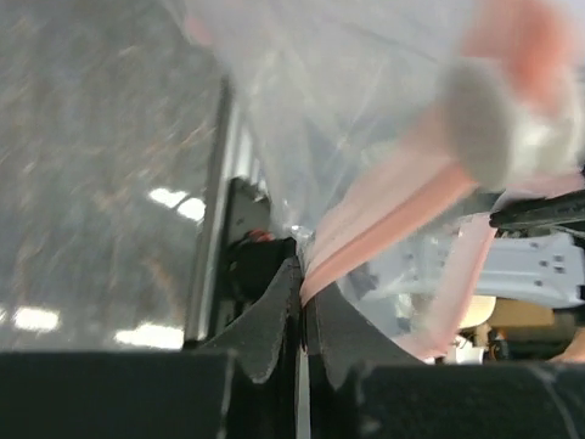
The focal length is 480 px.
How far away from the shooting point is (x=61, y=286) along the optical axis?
0.340 metres

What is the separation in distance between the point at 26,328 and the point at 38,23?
0.710 feet

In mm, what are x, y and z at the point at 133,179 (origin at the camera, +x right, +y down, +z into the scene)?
(-134, -34, 405)

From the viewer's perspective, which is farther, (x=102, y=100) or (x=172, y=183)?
(x=172, y=183)

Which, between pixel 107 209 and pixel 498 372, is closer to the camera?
pixel 498 372

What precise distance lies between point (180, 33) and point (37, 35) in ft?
0.523

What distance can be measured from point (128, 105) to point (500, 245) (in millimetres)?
344

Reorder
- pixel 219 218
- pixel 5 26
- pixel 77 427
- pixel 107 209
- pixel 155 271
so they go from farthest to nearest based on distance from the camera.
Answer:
pixel 219 218
pixel 155 271
pixel 107 209
pixel 5 26
pixel 77 427

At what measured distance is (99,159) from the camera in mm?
378

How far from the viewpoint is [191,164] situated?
468mm

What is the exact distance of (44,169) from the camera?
33.9cm

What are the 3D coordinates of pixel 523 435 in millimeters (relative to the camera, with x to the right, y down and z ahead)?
(15, 14, 31)

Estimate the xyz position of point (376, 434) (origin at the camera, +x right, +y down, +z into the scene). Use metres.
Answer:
(0.006, 0.015, 0.034)

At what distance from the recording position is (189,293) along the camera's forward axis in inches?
17.53

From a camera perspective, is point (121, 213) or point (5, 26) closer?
point (5, 26)

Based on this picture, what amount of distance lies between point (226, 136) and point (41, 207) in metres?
0.223

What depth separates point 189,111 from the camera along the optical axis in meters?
0.474

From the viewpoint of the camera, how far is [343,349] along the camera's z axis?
7.8cm

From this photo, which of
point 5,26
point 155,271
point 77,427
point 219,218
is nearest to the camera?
point 77,427

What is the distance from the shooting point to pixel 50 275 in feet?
1.098

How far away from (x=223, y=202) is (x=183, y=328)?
132 mm

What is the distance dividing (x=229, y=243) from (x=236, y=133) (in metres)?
0.129

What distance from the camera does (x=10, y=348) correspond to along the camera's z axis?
1.007 feet
